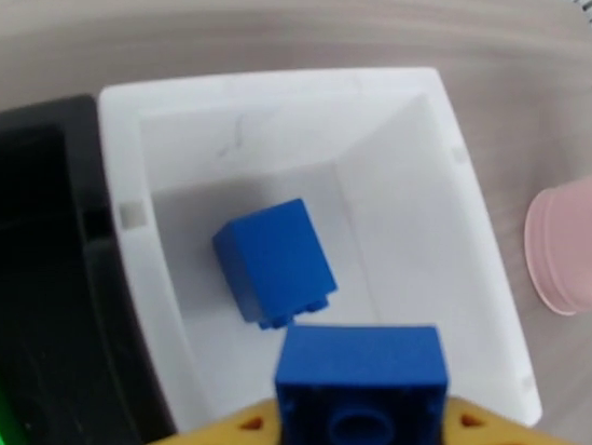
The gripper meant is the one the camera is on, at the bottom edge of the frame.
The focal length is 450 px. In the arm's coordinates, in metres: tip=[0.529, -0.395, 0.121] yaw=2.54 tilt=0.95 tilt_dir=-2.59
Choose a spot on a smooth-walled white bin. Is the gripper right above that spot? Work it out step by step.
Smooth-walled white bin: at (407, 158)
Going straight down, the gripper lands at: (363, 422)
Error right in the picture ≈ 0.044 m
Error up in the picture ≈ 0.091 m
Picture right, in the arm's axes = (cos(yaw), sin(yaw)) = (cos(2.54), sin(2.54)) = (-0.824, 0.566)
Picture up, in the arm's axes = (-sin(yaw), cos(yaw)) = (-0.566, -0.824)
Move = error right × picture right + error up × picture up = 0.044 × (-0.824, 0.566) + 0.091 × (-0.566, -0.824) = (-0.088, -0.050) m
New position = tip + move = (0.529, -0.395) + (-0.088, -0.050) = (0.441, -0.445) m
Length of the move = √((-0.088)² + (-0.050)²) = 0.101 m
Lined up (within 0.02 m)? 0.101 ≥ 0.02, so no
